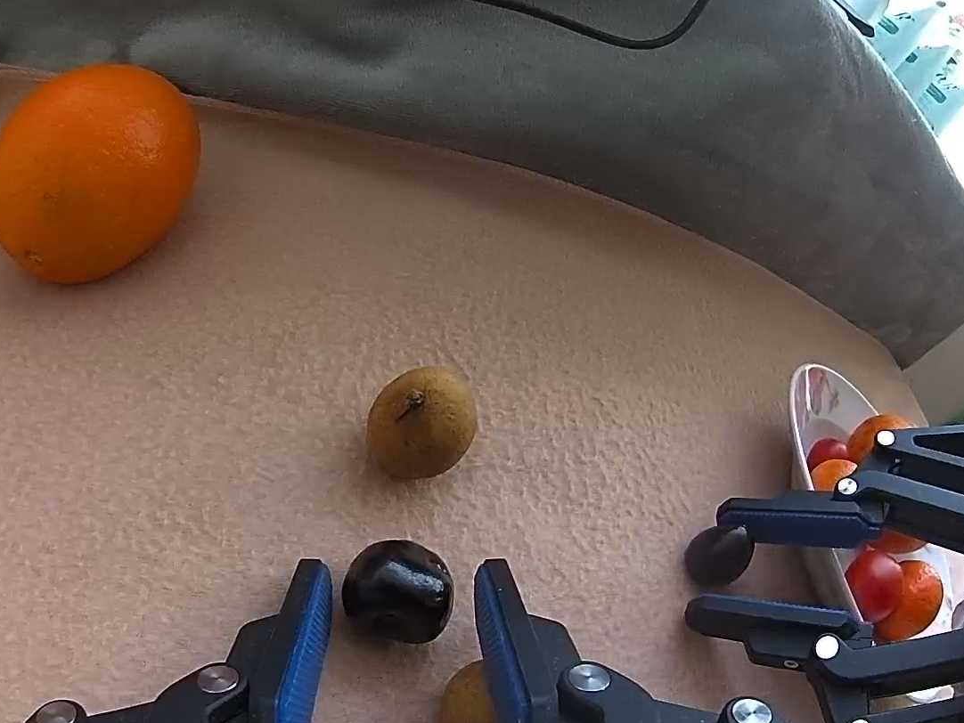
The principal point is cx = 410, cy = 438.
Q1. Give the dark cherry's coordinates in the camera frame, in centimeters, with axes x right, y down, z forward.
A1. (-0.1, 3.3, 11.1)

Q2. Write the position of the brown longan relative to the camera as x, y, z, in centimeters, using the axes x right, y down, z forward.
A2. (0.4, -0.3, 12.9)

